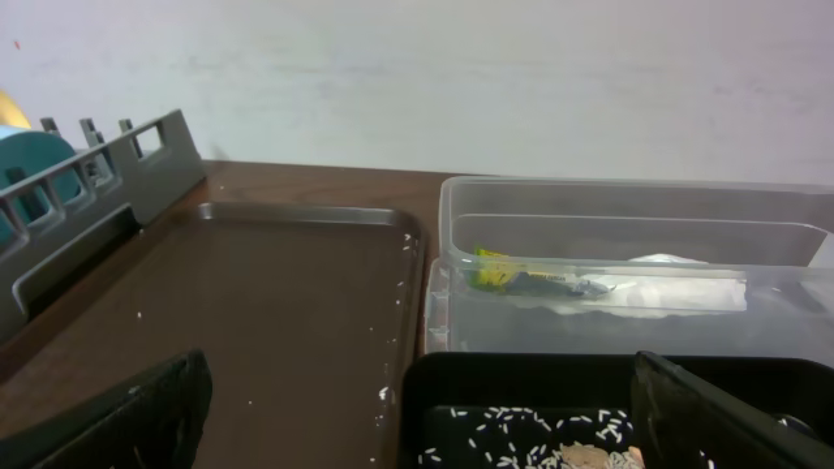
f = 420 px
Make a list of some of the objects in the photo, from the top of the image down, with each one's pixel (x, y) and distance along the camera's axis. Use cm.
- clear plastic container: [607, 257], 38.3 cm
- brown baking tray: [304, 319], 35.1 cm
- black plastic tray: [460, 409], 27.7 cm

